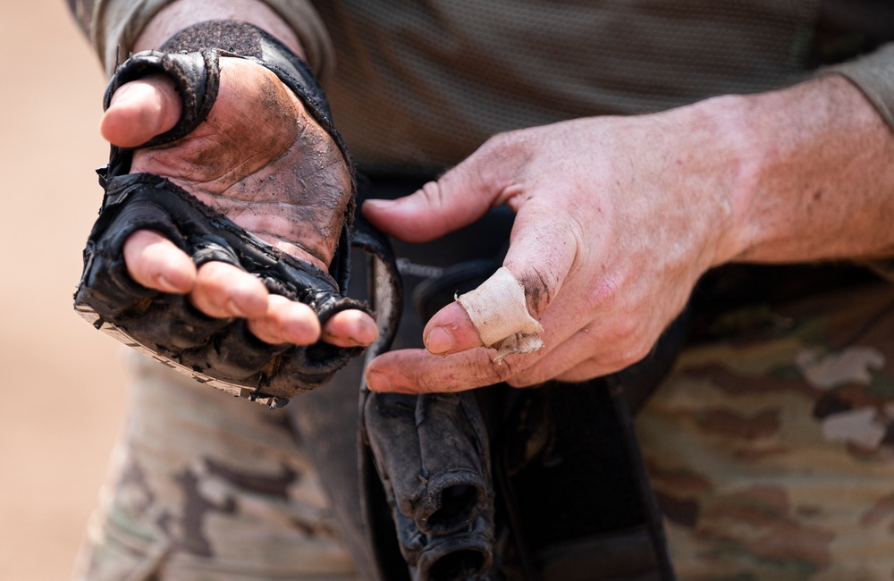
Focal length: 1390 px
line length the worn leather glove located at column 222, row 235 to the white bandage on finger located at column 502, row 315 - 11.3 centimetres.
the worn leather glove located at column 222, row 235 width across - 9.7 centimetres.
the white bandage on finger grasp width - 2.2 centimetres.
